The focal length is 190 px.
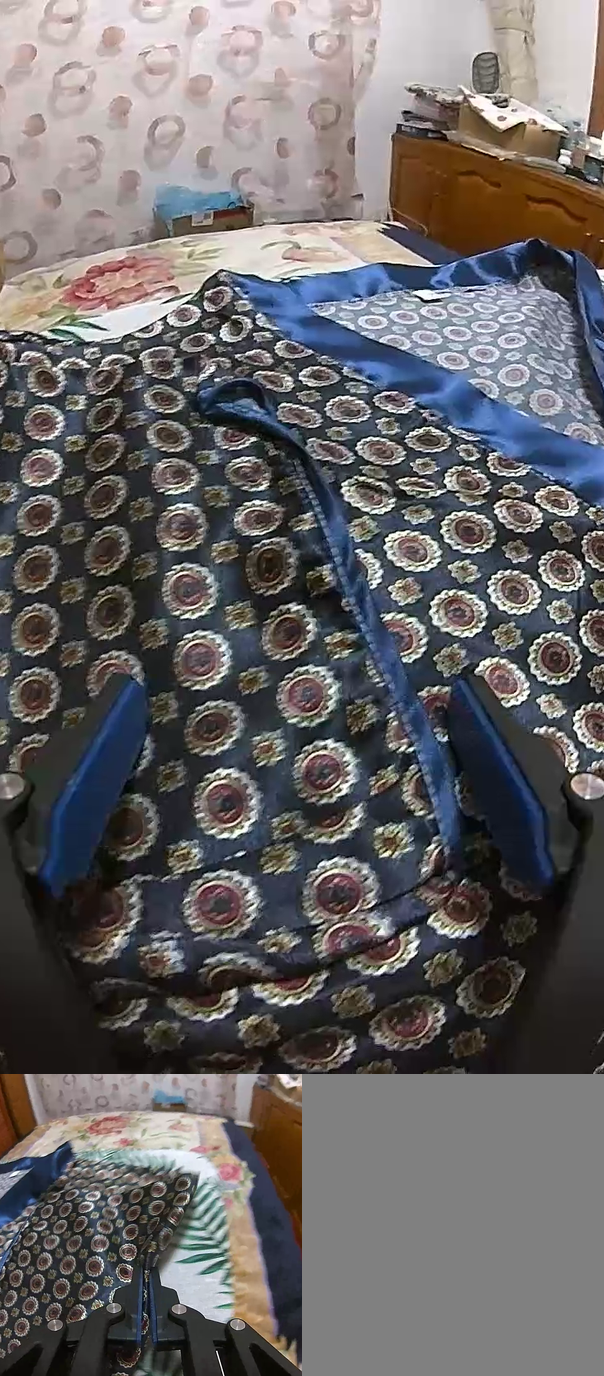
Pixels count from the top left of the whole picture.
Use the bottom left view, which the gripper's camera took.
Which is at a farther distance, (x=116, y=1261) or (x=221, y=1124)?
(x=221, y=1124)

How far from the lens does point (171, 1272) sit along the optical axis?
0.140 meters

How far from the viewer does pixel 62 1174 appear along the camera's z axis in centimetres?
20.8

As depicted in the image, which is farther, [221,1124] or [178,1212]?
[221,1124]

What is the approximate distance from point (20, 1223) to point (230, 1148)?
0.920 m

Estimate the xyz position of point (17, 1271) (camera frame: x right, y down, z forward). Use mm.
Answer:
(-122, 43, 138)

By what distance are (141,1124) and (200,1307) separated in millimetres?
1136

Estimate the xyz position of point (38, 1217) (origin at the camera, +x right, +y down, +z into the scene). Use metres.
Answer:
(-0.121, -0.007, 0.178)

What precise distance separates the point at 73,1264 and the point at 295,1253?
56.5 cm

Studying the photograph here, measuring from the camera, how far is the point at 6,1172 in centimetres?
25.8

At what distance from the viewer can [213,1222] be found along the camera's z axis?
168 mm

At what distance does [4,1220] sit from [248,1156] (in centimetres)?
93.5

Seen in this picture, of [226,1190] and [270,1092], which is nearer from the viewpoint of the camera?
[226,1190]

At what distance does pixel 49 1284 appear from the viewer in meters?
0.133

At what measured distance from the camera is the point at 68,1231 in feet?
0.535

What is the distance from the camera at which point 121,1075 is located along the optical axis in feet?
4.763

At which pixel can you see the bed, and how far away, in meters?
(149, 1132), 0.953 meters

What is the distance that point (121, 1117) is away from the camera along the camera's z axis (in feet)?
3.683
